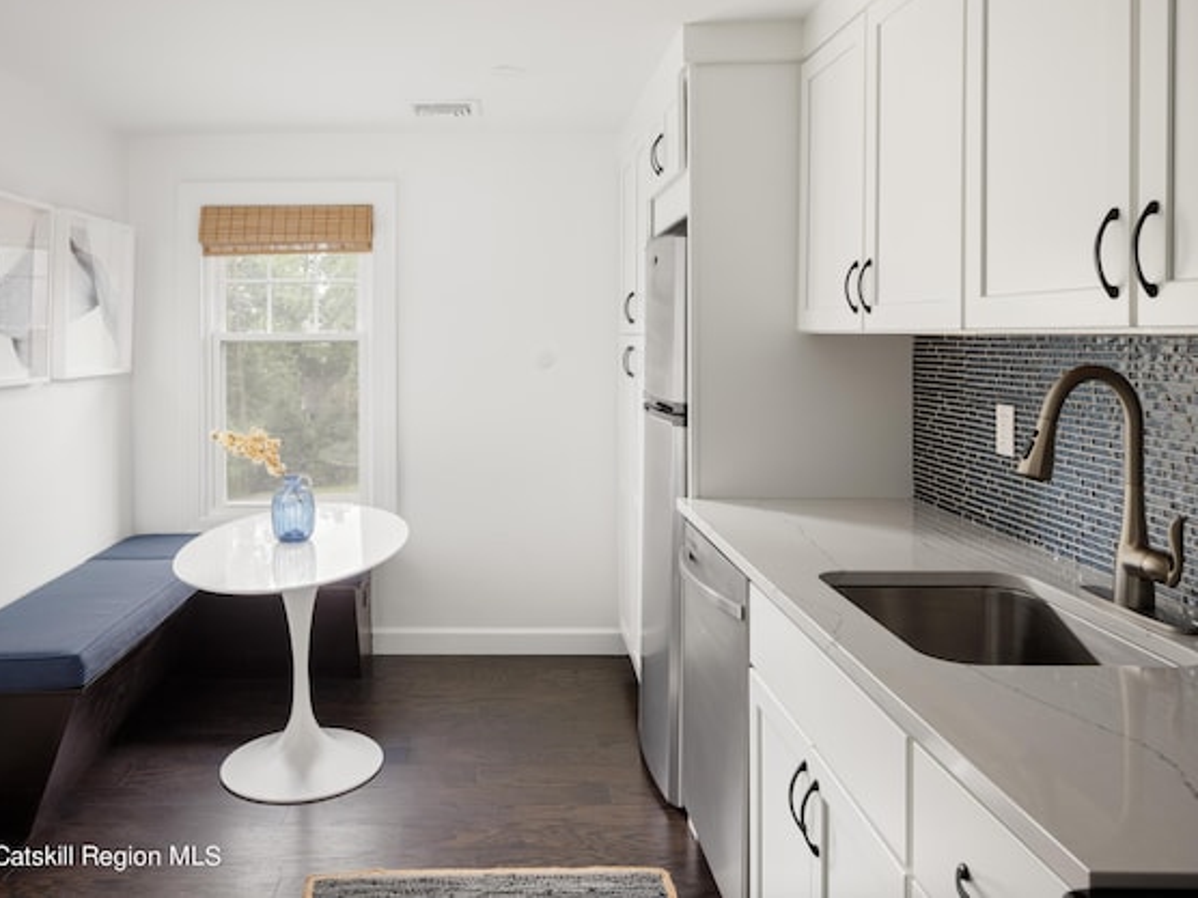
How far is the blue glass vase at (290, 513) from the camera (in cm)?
349.4
